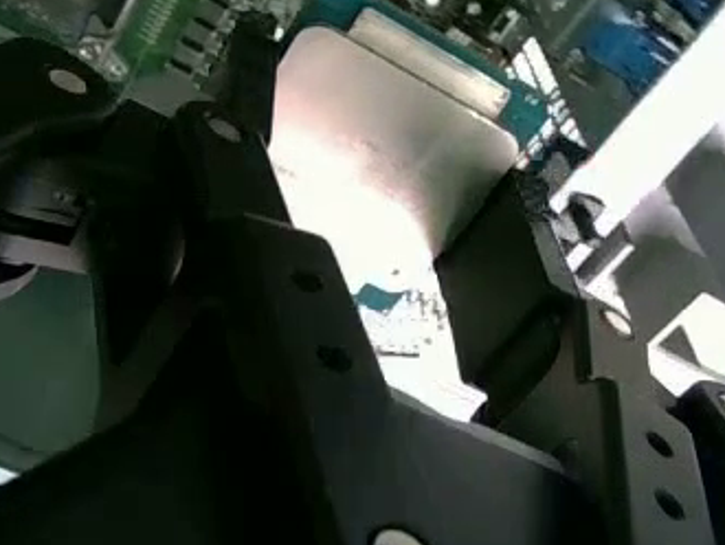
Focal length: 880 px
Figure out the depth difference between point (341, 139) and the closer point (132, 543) 0.079 m
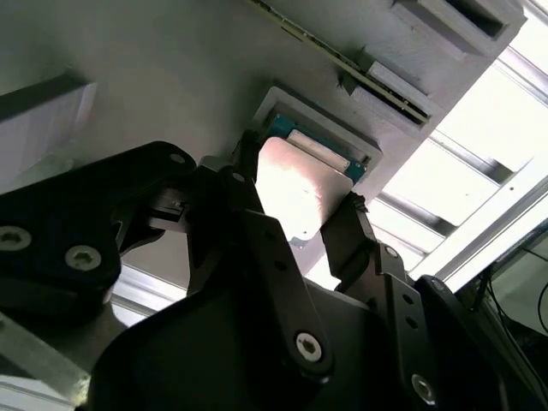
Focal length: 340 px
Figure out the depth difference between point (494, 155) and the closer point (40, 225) 0.104 m
